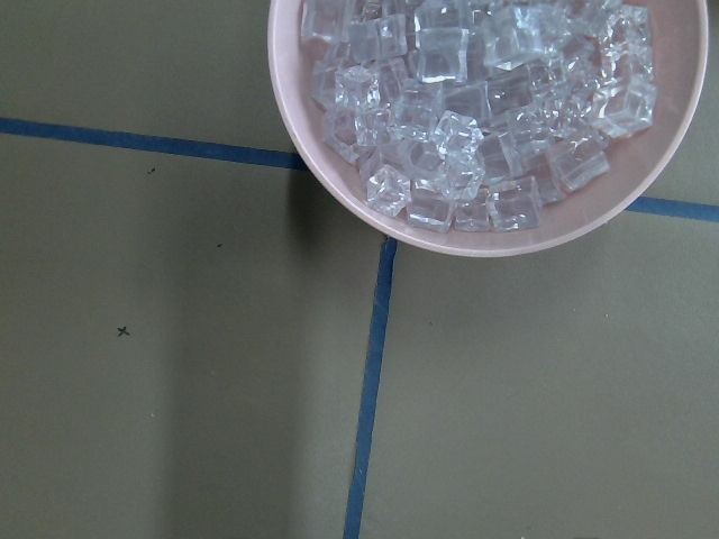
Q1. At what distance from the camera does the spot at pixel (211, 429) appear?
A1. 345 mm

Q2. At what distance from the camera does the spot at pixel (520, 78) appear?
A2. 271 mm

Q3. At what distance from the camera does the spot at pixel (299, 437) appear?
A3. 344 mm

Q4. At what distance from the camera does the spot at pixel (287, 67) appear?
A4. 254 mm

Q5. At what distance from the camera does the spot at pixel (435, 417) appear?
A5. 342 mm

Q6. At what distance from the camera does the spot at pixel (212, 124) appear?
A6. 339 mm

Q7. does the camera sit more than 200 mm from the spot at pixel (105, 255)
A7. yes

